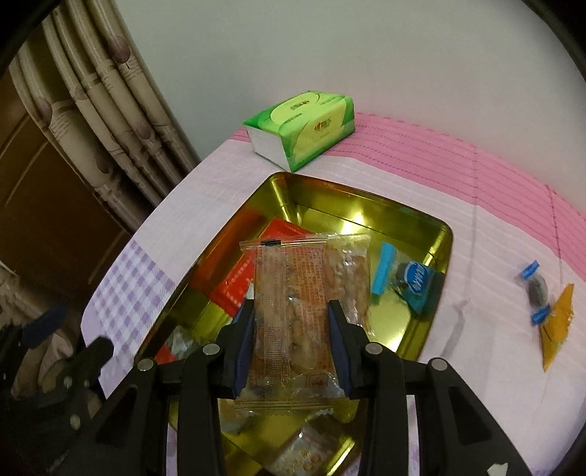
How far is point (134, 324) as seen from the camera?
0.708ft

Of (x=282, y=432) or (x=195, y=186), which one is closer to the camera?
(x=282, y=432)

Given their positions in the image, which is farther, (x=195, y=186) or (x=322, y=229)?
(x=195, y=186)

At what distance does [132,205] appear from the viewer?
734 millimetres

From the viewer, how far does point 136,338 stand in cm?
20.5

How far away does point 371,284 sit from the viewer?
181mm

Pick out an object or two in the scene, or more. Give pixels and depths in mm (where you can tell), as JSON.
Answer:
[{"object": "tin", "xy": [366, 216], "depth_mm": 197}, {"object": "cloth", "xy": [476, 256], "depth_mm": 167}, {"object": "clear wafer pack", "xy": [293, 293]}]

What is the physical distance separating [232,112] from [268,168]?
1.221ft

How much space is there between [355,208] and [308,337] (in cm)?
13.4

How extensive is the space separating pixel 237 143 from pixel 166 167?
1.962ft

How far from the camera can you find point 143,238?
29.3 centimetres

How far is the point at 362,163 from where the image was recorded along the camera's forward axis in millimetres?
266

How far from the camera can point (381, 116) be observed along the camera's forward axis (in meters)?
0.32

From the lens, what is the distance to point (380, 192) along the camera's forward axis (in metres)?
0.23

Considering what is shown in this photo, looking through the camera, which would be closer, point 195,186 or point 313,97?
point 313,97

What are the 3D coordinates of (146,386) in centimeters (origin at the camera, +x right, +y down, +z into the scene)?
(-4.6, 4.4, 5.0)

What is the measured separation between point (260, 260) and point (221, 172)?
258 mm

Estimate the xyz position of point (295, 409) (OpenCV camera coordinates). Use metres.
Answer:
(0.002, 0.078, 0.089)
